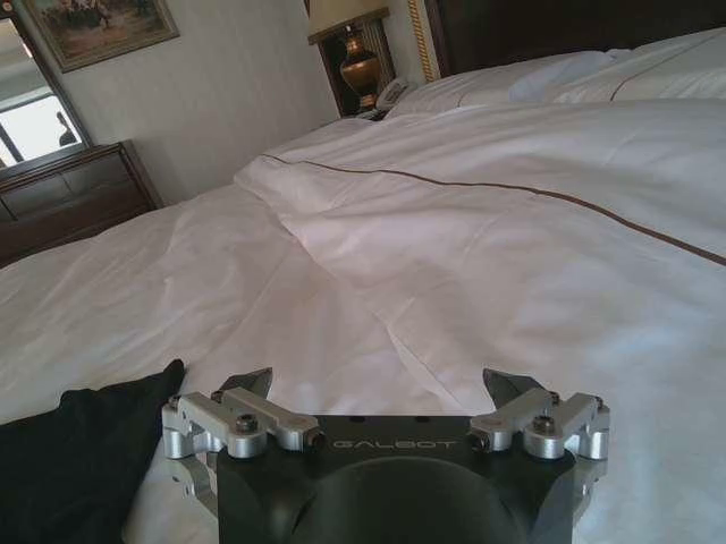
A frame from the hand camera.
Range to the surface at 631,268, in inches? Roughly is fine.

Estimated at 11in.

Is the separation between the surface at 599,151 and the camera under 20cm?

Nope.

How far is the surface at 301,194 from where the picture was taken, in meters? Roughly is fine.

Somewhere near 0.87m.

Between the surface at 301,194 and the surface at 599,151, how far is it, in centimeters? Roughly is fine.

~57cm

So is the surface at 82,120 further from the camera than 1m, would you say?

Yep.

